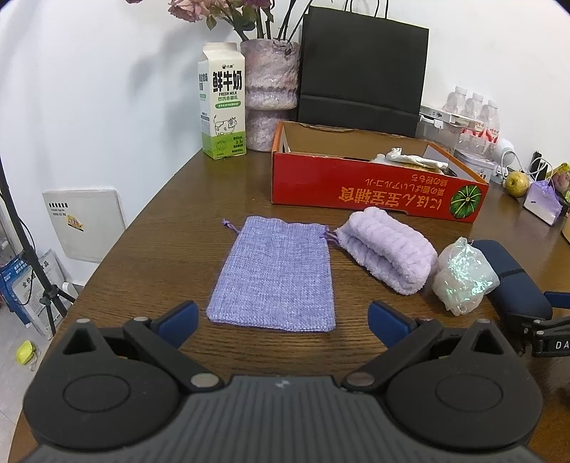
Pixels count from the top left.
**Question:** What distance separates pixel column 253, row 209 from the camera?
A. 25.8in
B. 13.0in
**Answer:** B. 13.0in

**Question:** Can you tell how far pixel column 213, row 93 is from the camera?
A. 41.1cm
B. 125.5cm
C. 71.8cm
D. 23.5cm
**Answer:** A. 41.1cm

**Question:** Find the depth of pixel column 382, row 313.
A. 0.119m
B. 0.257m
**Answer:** A. 0.119m

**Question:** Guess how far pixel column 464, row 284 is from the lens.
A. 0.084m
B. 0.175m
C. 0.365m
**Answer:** B. 0.175m

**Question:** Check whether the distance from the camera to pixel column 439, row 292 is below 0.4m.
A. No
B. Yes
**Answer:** B. Yes

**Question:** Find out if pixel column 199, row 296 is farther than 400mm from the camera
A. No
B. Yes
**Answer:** A. No

